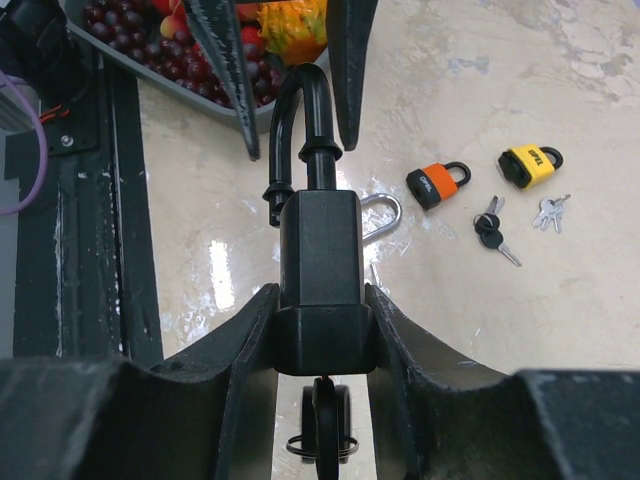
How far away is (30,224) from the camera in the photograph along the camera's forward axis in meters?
0.454

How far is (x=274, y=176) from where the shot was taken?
5.51 inches

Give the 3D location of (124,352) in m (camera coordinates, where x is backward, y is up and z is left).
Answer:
(-0.406, -0.111, 0.212)

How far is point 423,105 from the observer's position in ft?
1.641

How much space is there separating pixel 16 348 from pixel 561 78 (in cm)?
71.7

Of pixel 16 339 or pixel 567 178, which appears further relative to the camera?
pixel 567 178

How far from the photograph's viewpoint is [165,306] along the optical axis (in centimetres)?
42.5

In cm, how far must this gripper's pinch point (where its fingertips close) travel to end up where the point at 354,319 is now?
5.5

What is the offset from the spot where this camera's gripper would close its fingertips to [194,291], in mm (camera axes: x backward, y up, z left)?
(-280, -32, 144)

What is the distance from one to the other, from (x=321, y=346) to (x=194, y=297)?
365 millimetres

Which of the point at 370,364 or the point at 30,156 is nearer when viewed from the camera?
the point at 370,364

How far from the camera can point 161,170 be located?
48.1 centimetres

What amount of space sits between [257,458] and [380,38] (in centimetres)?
56.7

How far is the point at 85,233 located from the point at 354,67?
422 millimetres

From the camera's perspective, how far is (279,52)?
0.472 meters

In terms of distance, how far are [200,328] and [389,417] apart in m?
0.357

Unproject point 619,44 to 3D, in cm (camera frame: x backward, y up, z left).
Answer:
(-52.3, 27.1, -39.2)

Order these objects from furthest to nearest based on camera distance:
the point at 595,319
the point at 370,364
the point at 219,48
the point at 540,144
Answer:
the point at 540,144, the point at 595,319, the point at 219,48, the point at 370,364

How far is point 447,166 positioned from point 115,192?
0.398 meters

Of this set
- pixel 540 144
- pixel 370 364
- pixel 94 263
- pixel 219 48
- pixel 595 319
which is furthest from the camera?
pixel 540 144

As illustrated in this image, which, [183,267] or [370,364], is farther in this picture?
[183,267]

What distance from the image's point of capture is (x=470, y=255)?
1.419ft

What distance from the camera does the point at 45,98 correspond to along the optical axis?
487 millimetres

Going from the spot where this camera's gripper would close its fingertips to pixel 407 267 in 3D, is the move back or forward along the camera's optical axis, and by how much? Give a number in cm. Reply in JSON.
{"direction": "forward", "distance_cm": 28.1}

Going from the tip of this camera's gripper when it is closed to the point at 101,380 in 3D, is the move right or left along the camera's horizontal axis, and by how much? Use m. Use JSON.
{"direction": "left", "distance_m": 0.018}

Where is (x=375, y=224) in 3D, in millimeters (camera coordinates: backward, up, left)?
(-448, 25, -54)

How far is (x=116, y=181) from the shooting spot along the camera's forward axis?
18.77 inches
